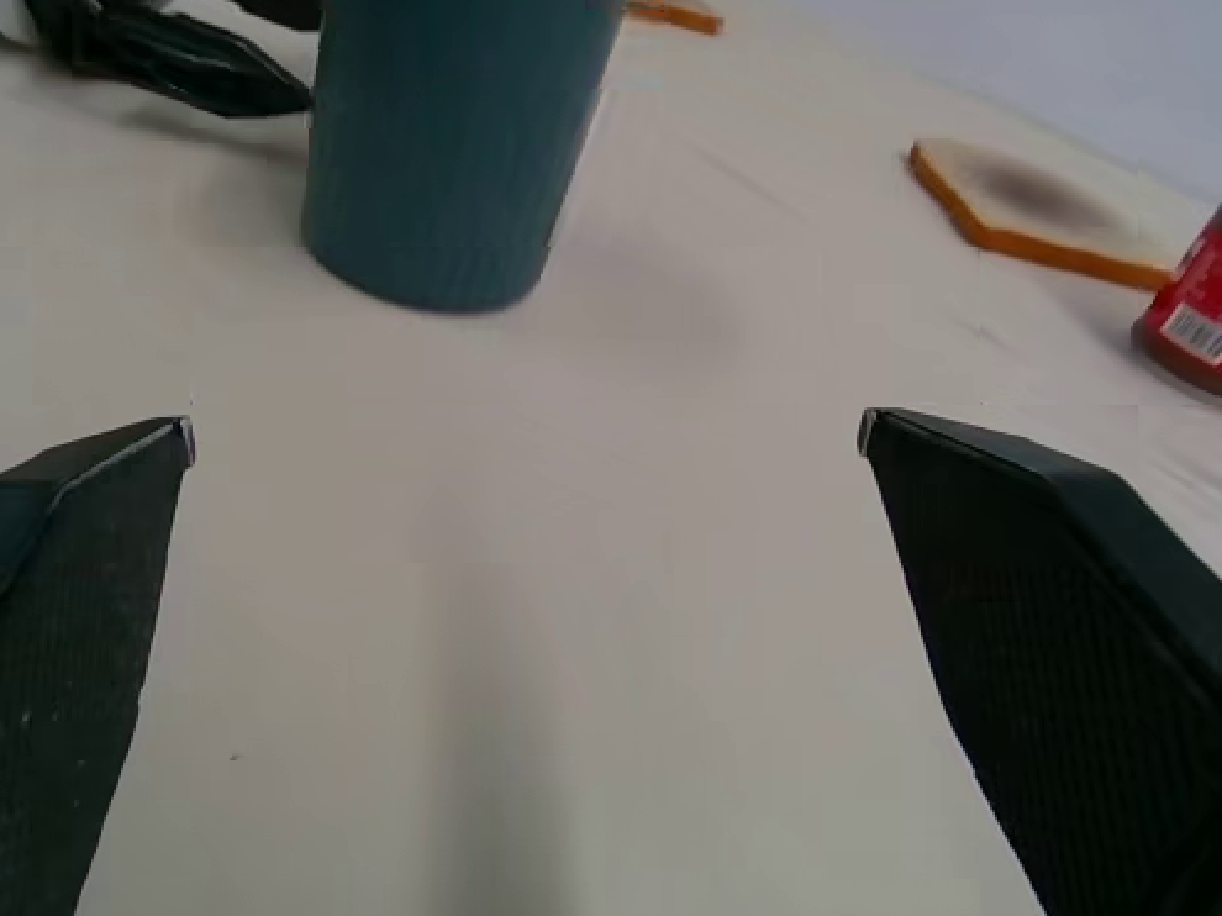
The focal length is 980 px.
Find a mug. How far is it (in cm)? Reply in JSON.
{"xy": [457, 95], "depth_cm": 23.3}
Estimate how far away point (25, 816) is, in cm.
6.5
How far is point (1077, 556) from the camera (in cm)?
6.9
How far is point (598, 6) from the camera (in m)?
0.232
